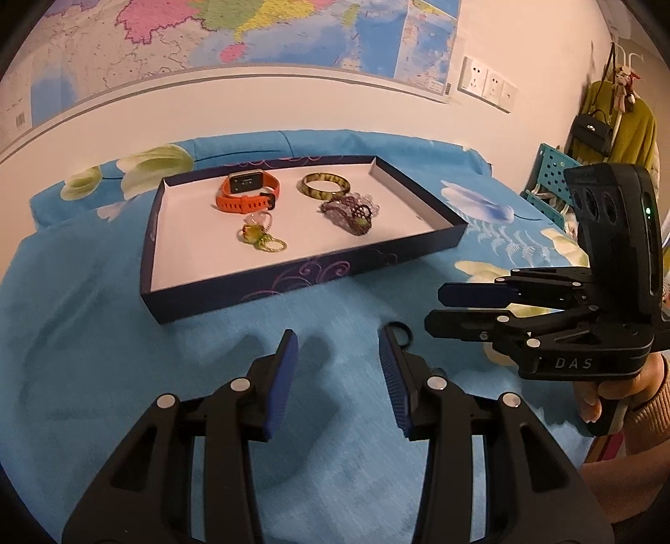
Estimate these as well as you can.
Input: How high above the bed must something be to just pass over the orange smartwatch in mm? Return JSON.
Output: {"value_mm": 18}
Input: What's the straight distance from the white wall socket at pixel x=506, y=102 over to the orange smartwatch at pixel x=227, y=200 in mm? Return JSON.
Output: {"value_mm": 733}
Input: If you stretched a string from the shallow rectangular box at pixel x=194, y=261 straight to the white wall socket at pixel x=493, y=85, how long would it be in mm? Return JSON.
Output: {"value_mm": 718}
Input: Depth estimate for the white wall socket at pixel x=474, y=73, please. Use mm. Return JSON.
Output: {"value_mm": 389}
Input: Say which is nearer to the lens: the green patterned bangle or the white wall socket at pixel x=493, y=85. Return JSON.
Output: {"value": "green patterned bangle"}
